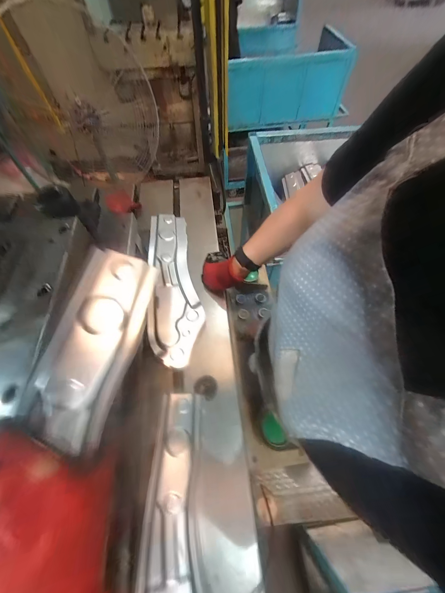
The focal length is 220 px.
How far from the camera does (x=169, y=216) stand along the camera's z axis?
25.79 inches

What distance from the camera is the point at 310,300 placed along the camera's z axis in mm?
209

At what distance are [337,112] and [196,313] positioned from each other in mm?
2329

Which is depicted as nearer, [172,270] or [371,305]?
[371,305]

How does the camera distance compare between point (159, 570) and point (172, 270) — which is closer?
point (159, 570)

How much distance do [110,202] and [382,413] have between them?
0.775 m

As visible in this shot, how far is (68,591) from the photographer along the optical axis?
0.418ft

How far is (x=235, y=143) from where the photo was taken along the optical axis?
2.326 meters

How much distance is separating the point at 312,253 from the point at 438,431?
0.158 metres

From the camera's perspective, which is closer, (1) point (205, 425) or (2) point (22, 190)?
(1) point (205, 425)

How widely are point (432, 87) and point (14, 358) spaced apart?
58.0 cm

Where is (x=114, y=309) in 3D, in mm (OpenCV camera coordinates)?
(-123, 15, 253)

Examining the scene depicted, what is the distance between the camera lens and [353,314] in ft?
0.552

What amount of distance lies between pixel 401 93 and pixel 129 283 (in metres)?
0.364

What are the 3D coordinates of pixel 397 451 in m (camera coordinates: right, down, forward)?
(0.097, 0.086, 0.123)

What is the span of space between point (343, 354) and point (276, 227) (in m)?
0.292

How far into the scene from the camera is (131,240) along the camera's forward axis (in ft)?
1.783

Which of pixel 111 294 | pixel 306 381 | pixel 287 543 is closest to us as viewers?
pixel 306 381

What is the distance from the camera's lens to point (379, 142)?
0.268m

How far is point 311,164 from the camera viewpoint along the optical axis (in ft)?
4.029

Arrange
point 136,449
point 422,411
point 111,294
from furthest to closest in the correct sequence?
point 136,449 > point 111,294 > point 422,411

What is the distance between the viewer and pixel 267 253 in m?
0.436

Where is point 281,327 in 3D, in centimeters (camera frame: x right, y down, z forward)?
(6.6, 3.5, 24.9)
